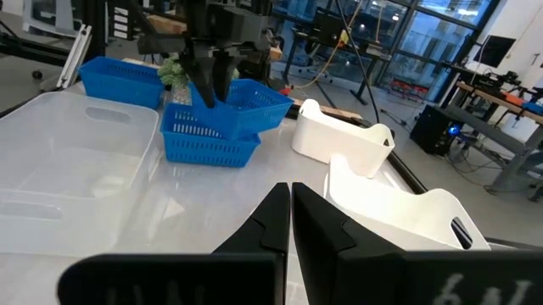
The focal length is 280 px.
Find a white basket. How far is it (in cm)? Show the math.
Pixel: (327, 136)
Opposite edges: (297, 123), (387, 155)
Size in the image = √((387 − 297)² + (155 − 123)²) = 96 px
Real size ≈ 18.5 cm
Distance = focal length × real size ÷ size in the image = 280 × 18.5 ÷ 96 = 54.0 cm
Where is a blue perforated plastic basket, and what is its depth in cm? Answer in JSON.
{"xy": [253, 110], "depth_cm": 39.1}
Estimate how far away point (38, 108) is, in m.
0.38
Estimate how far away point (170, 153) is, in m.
0.41
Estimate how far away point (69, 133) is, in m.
0.41
